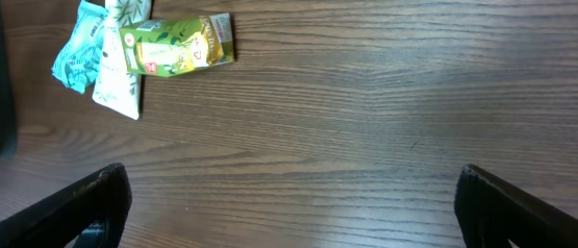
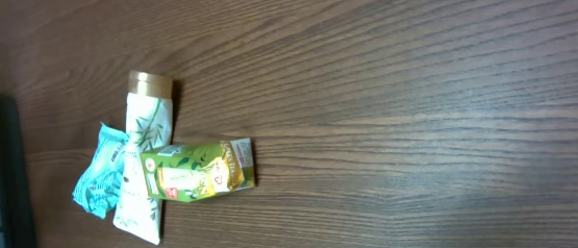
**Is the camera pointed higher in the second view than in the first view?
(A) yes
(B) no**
A

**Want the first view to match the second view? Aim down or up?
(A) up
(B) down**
A

